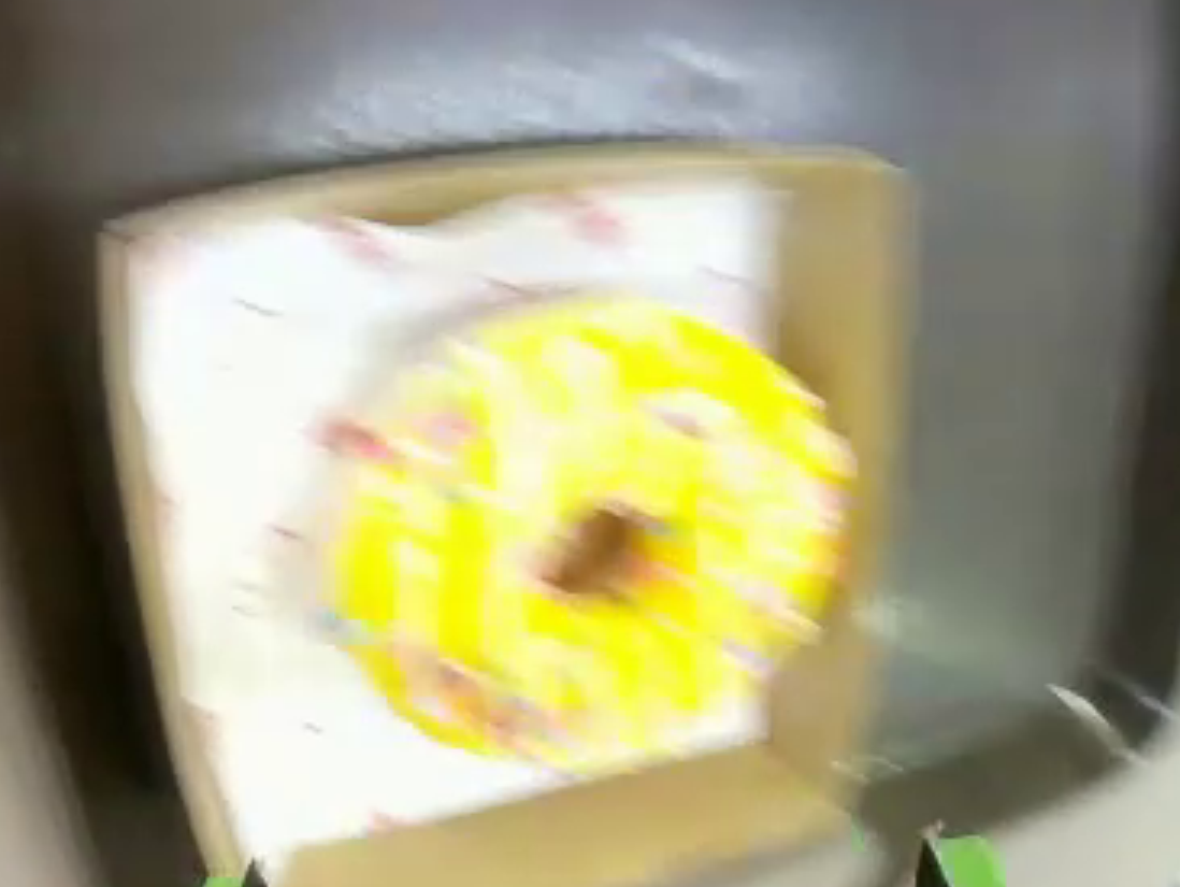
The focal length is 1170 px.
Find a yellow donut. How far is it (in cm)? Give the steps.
Location: (585, 553)
Endpoints: (546, 758), (625, 300)
Apparent span = sqrt((625 - 546)^2 + (758 - 300)^2) = 465 px
True span: about 8.5 cm
Depth = focal length * true span / apparent span = 1170 * 8.5 / 465 = 21.4 cm
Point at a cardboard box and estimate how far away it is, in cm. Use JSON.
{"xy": [604, 837], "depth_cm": 24.6}
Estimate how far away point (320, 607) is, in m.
0.22
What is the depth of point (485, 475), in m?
0.19
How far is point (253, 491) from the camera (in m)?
0.21
